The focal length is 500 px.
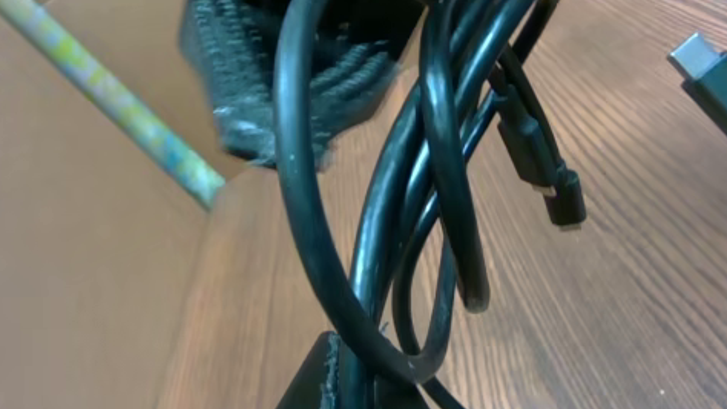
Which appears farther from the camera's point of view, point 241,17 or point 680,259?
point 680,259

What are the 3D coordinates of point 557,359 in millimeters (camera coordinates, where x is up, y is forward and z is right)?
(-115, 375, 144)

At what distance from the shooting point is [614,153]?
0.468 m

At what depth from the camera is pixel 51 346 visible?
0.541m

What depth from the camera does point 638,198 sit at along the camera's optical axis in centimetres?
42.3

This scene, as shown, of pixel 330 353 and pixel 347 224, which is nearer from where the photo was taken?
pixel 330 353

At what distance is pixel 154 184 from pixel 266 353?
0.396 meters

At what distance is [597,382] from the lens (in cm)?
34.9

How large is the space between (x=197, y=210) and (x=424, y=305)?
55.4 cm

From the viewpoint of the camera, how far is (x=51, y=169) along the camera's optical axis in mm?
647

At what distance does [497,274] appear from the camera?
1.494 feet

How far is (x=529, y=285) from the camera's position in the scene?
0.430 metres

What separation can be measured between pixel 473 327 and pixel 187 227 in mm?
568

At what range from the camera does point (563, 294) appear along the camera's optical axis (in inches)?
16.01

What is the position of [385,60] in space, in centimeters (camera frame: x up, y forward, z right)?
(4.3, 14.5, 0.7)

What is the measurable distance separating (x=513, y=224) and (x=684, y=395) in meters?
0.205

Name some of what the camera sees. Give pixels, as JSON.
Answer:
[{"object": "cables", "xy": [407, 196]}]

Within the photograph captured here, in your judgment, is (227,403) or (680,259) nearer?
(680,259)
